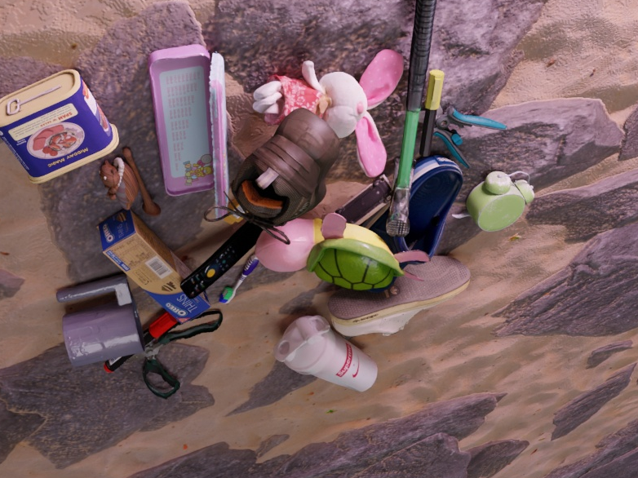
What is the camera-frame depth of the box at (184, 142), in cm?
89.6
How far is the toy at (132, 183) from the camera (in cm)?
95.2
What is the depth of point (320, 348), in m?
1.236
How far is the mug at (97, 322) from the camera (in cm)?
109.0
